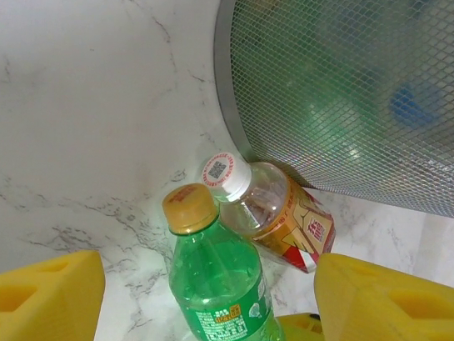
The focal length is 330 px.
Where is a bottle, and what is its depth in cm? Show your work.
Pixel: (219, 289)
Endpoints: (174, 295), (261, 267)
Size in pixels = √((261 - 174)² + (295 - 267)²) = 91 px
Actual size ≈ 5.5 cm
Distance = focal length · actual size / size in pixels = 330 · 5.5 / 91 = 19.9 cm
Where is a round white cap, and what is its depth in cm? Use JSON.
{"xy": [227, 174], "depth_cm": 20.5}
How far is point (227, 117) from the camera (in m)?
0.250
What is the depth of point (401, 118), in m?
0.157
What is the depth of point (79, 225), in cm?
18.4
